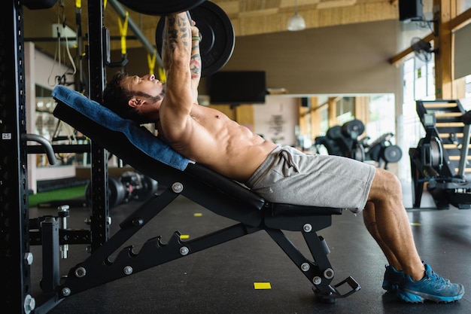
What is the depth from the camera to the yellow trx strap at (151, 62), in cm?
549.0
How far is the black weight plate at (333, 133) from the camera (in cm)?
721.1
